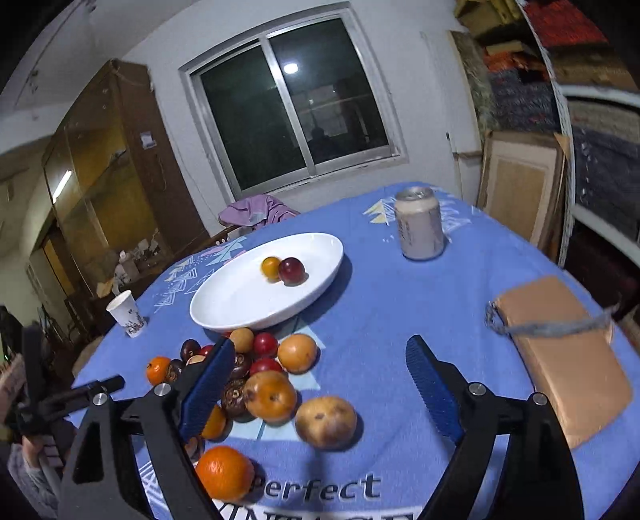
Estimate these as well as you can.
Prompt: Can you tell how far the brown speckled fruit located at (326, 421) is from the camera?
Response: approximately 0.145 meters

Prompt: How much is the distance from the dark red fruit located at (291, 271) to the brown speckled fruit located at (326, 421)?
Response: approximately 0.228 meters

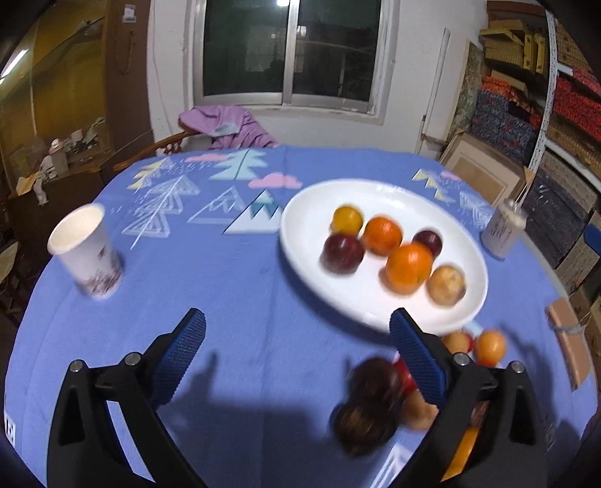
Prompt: Can you tell how far the surface at (184, 291) is from the camera?
Response: approximately 0.208 meters

Prompt: How much is the distance from the white plate located at (308, 225) to the speckled tan fruit located at (447, 284)?
Response: approximately 0.171 meters

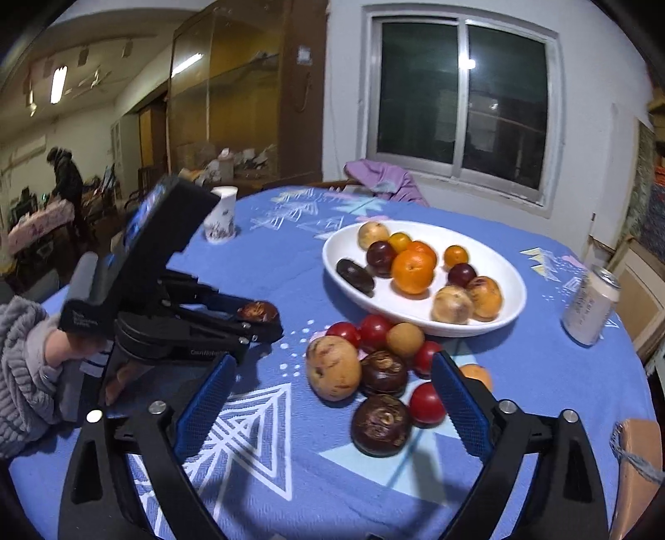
Prompt: Can you tell how far the surface at (384, 106) is from the camera?
Response: approximately 1.279 meters

Prompt: How much is the distance from the surface at (324, 364) to the large tan speckled fruit located at (332, 368)?
Response: approximately 0.006 meters

